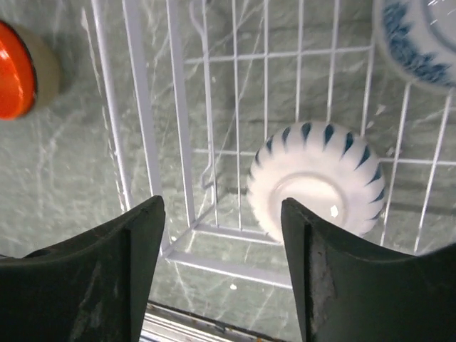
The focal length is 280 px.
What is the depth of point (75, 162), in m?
0.417
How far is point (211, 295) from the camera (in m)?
0.408
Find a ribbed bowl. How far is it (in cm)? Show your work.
Pixel: (320, 182)
Edge pixels: (247, 187), (383, 174)
Apparent size = sqrt((383 - 247)^2 + (187 - 174)^2) = 137 px
Real size: about 10.1 cm
Distance = focal length * real size / apparent size = 280 * 10.1 / 137 = 20.6 cm
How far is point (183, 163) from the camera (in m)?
0.278
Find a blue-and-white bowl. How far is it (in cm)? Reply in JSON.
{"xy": [420, 35], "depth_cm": 15.8}
